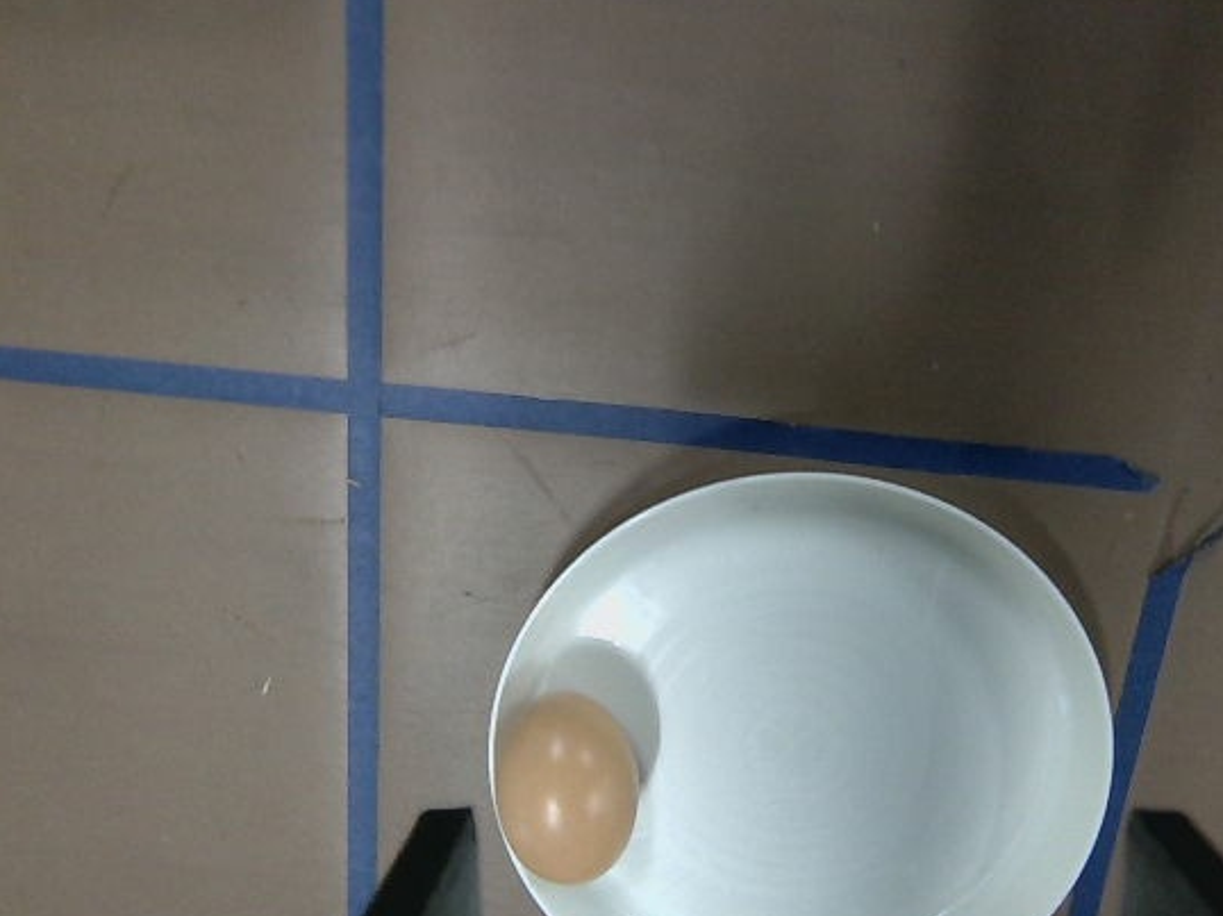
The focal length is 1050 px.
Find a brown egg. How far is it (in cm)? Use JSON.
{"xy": [564, 755], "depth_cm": 29.4}
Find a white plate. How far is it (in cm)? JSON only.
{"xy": [853, 687], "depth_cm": 31.6}
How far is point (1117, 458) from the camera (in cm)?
29.8
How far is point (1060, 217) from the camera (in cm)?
28.0
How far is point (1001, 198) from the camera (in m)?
0.280
